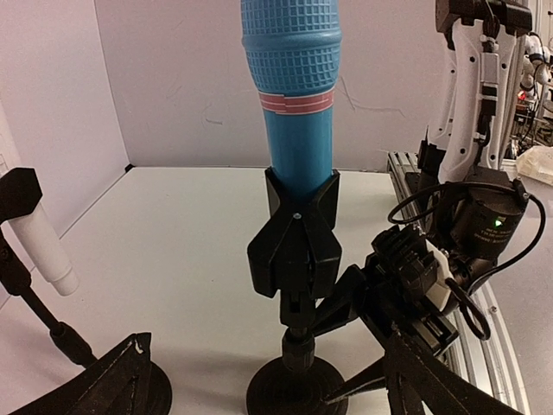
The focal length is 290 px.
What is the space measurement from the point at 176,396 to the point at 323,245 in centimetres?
28.6

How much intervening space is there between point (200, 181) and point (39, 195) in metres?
0.51

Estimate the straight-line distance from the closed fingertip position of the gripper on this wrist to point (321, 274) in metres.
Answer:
0.04

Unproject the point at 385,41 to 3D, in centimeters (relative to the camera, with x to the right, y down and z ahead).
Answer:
(26.0, -35.6, 54.8)

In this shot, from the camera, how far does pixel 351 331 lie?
337mm

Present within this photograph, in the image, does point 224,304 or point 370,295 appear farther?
point 224,304

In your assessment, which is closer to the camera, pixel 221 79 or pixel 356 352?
pixel 356 352

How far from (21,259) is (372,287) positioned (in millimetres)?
643

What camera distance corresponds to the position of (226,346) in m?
0.34

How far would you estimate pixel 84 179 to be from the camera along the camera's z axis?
25.56 inches

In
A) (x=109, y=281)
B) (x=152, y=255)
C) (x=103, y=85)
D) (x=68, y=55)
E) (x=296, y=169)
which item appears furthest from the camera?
(x=103, y=85)

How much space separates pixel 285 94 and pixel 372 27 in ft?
1.89

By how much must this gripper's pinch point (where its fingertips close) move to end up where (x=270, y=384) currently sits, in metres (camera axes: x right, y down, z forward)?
(0.003, 0.143, 0.183)

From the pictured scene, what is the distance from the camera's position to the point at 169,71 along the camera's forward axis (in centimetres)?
66.9

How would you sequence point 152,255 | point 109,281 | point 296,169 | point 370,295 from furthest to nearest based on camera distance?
point 152,255
point 109,281
point 370,295
point 296,169

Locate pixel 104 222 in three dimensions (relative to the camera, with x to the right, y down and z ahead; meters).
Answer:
(-0.359, 0.044, 0.579)

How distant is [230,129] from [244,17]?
2.089 feet

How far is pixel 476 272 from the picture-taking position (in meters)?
0.20

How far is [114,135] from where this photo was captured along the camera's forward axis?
0.76 m

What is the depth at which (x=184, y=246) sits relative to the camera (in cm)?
49.9

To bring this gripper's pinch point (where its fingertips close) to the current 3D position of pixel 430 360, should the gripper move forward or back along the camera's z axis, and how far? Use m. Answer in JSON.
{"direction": "back", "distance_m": 0.025}

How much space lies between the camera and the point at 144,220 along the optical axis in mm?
573

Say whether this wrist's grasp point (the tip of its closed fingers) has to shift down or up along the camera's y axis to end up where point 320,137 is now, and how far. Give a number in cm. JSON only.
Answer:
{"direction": "up", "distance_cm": 8.4}

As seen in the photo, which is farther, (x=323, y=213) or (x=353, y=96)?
(x=353, y=96)

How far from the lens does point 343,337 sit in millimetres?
332

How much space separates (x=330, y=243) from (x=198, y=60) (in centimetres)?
66.3

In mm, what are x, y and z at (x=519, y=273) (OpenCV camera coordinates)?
(416, 117, 352)
